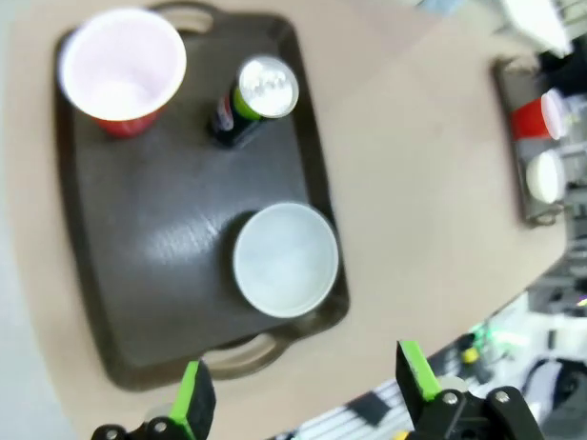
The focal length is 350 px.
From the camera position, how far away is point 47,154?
283 mm

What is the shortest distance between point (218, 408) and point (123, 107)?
0.344 metres

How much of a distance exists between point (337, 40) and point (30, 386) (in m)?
0.577

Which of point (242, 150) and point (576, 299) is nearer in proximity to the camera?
point (242, 150)

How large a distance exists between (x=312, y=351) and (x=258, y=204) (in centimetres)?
19.3

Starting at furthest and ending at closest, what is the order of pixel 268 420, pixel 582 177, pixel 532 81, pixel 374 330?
pixel 582 177 → pixel 532 81 → pixel 374 330 → pixel 268 420

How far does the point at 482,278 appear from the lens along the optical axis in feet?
1.884

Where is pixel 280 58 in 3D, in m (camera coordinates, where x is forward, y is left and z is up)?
(0.402, 0.016, 0.202)

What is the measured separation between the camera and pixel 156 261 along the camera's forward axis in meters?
0.329

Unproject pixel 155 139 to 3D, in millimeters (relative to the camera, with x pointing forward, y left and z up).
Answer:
(333, 142, 84)

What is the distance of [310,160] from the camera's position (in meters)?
0.402

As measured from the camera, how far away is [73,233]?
11.02 inches

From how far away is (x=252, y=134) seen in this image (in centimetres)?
31.7

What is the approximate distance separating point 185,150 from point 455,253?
1.466ft

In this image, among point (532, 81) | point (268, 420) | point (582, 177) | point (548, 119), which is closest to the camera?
point (268, 420)

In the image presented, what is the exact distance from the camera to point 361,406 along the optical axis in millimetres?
599

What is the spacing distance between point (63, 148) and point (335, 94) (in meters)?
0.335

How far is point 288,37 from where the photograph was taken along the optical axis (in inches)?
15.38

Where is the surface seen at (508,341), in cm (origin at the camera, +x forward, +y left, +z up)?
(79.0, -59.8, -33.5)

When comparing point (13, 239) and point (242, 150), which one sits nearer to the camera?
point (13, 239)

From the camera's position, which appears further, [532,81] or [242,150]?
[532,81]

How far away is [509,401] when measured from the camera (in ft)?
0.262

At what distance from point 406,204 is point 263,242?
230 millimetres
